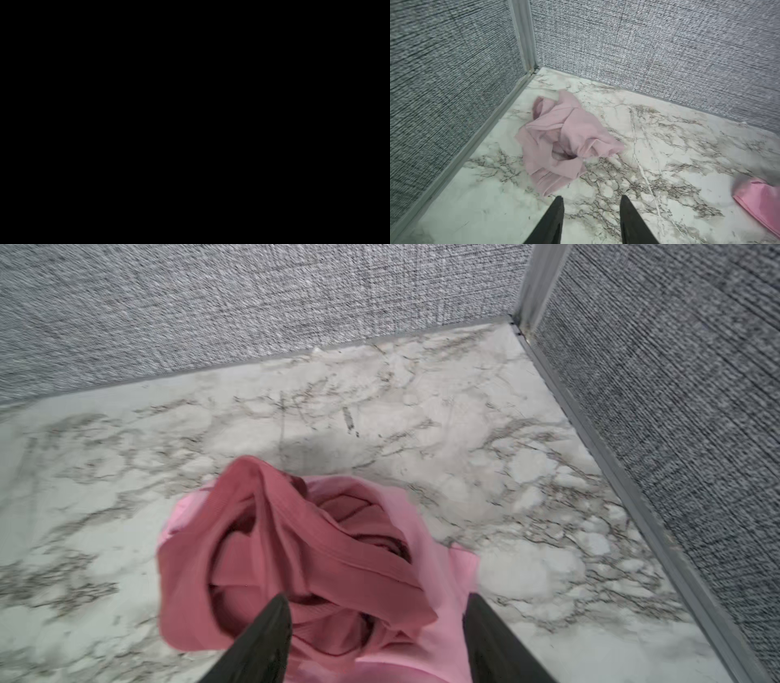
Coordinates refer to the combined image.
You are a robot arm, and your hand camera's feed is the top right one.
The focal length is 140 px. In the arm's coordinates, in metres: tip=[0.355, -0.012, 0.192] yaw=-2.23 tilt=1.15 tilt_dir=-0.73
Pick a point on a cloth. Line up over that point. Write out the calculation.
Cloth: at (561, 142)
Where the gripper would land: (572, 227)
Offset right in the picture ≈ -0.037 m
Offset up in the picture ≈ 0.138 m
Picture right, in the arm's axes = (cos(yaw), sin(yaw)) = (cos(-2.23), sin(-2.23)) = (-0.612, -0.790)
Picture up, in the arm's axes = (-sin(yaw), cos(yaw)) = (0.790, -0.612)
Move = offset right × picture right + offset up × picture up = -0.037 × (-0.612, -0.790) + 0.138 × (0.790, -0.612) = (0.132, -0.055) m
New position = tip + move = (0.355, -0.012) + (0.132, -0.055) = (0.487, -0.067) m
Distance to move = √(0.132² + (-0.055)²) = 0.143 m
Lined up before the move (within 0.02 m)? 0.143 ≥ 0.02, so no
